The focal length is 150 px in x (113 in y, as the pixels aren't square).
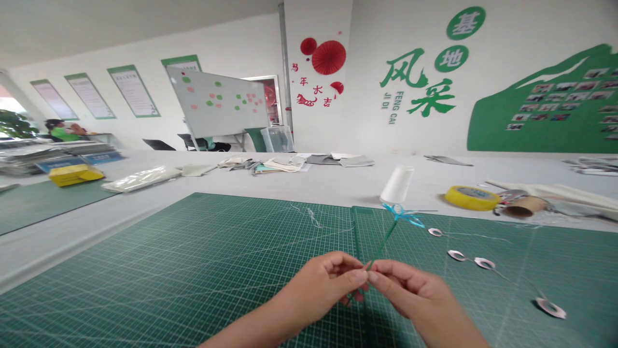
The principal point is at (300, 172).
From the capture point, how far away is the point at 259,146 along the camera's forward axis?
2654mm

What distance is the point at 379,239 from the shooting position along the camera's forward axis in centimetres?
35.1

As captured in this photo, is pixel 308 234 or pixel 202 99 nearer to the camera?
pixel 308 234

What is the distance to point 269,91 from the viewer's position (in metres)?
2.928

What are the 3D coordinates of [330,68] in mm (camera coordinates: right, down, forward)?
(416, -1932, 2084)

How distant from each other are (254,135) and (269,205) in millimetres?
2358

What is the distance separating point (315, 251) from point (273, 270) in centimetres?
9.5

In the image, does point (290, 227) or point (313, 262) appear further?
point (290, 227)

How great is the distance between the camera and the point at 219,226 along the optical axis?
421mm

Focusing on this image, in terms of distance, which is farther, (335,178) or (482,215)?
(335,178)

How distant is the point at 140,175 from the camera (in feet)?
2.551

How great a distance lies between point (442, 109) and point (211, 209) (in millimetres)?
3639

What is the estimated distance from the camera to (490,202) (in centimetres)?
46.6

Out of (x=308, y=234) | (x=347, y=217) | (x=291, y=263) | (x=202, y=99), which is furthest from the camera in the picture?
(x=202, y=99)

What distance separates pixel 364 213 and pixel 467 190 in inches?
15.88

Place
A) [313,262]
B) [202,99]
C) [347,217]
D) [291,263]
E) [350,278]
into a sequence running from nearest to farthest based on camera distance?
[350,278] < [313,262] < [291,263] < [347,217] < [202,99]

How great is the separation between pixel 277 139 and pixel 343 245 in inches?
108.93

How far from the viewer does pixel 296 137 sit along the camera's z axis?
2.891 m

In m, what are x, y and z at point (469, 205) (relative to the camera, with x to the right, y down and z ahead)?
(0.543, 0.136, 0.479)

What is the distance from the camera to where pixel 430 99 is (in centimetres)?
243.2

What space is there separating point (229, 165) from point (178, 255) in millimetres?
694

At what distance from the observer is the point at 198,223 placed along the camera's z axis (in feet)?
1.432

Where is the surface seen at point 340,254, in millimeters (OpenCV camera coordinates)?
(57, 156, 219)
